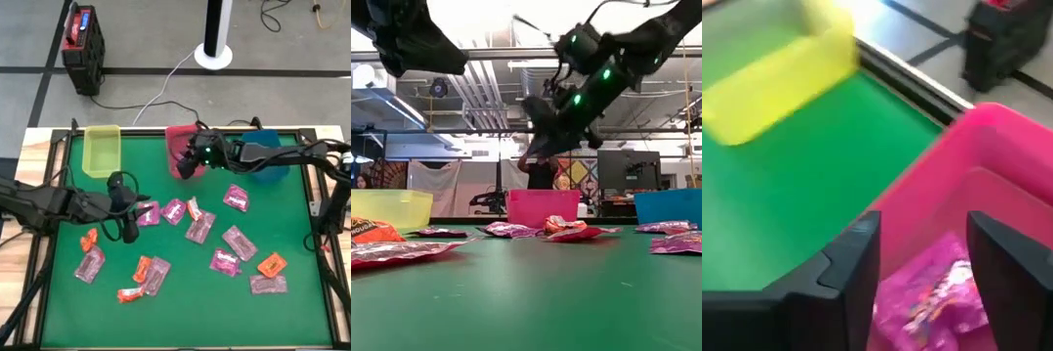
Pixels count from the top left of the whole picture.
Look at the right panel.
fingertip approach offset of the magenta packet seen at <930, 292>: 6.9 centimeters.
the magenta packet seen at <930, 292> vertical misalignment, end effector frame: Down by 8.6 centimeters.
